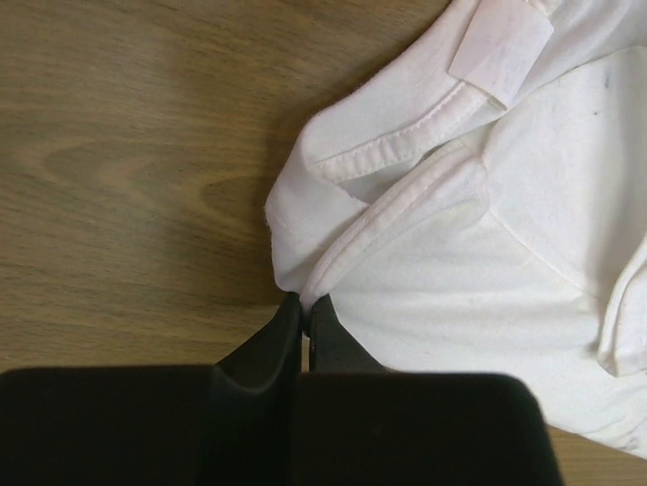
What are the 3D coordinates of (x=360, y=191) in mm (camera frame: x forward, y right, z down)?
(135, 12, -19)

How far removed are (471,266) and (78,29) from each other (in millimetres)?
150

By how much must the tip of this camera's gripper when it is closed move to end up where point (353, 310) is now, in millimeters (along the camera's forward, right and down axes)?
(6, 17, 6)

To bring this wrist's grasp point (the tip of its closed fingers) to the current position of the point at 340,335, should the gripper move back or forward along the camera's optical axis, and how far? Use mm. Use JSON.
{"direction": "back", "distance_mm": 51}

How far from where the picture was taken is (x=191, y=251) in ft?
0.45

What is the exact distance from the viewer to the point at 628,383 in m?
0.21

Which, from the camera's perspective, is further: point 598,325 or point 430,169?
point 598,325

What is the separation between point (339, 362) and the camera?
0.266 feet

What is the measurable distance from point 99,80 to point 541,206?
16.1 centimetres

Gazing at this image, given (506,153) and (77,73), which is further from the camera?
(506,153)

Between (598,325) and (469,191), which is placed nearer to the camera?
(469,191)

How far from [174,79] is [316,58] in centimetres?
4.3

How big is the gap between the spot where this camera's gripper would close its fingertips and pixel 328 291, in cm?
1.2

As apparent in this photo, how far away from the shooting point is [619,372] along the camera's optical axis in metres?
0.20

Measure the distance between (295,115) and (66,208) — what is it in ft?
0.25

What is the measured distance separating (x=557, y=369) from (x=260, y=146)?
0.18 m

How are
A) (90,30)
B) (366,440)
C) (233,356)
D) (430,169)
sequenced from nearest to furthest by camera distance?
(366,440), (233,356), (90,30), (430,169)

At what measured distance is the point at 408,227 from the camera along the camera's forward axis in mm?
140

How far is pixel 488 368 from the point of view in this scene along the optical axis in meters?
0.19

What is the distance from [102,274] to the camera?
13.3 cm

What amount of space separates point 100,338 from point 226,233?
61mm

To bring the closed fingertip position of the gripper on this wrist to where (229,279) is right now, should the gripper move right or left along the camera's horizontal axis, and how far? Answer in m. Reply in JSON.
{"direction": "left", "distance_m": 0.029}

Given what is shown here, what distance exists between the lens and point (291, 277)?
0.468 ft

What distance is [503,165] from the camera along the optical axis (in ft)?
0.48

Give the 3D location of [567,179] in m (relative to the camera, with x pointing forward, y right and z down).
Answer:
(0.157, 0.097, -0.027)

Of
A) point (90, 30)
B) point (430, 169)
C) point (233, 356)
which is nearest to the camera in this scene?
point (233, 356)

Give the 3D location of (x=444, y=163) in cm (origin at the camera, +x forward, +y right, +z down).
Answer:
(13.5, 4.0, -2.9)
